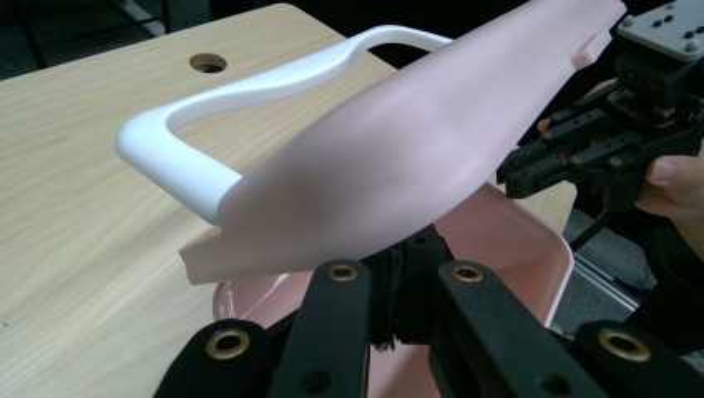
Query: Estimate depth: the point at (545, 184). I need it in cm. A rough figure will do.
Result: 26 cm
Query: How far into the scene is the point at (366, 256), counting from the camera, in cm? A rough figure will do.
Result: 8 cm
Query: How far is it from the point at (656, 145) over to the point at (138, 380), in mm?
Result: 391 mm
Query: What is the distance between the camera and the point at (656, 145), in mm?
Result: 236 mm
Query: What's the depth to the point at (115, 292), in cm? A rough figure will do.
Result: 29 cm
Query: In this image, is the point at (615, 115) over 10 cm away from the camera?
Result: Yes
